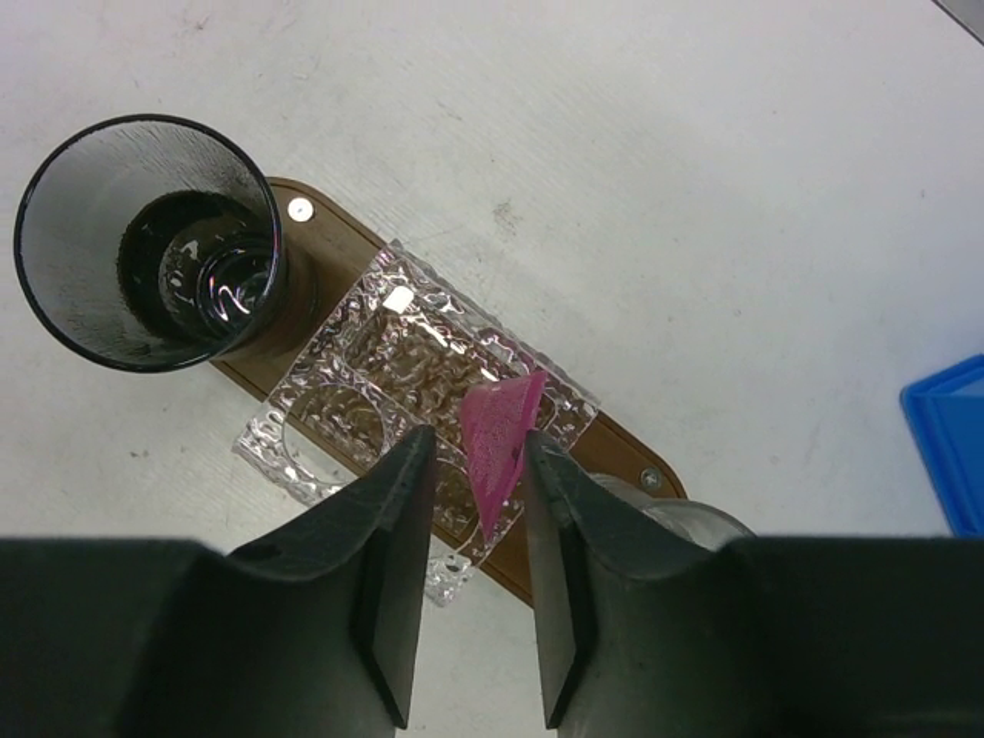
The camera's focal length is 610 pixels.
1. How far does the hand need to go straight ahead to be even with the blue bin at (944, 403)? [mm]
In the gripper's forward direction, the gap from the tips to the blue bin at (944, 403) measures 106 millimetres.
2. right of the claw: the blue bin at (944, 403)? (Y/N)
Y
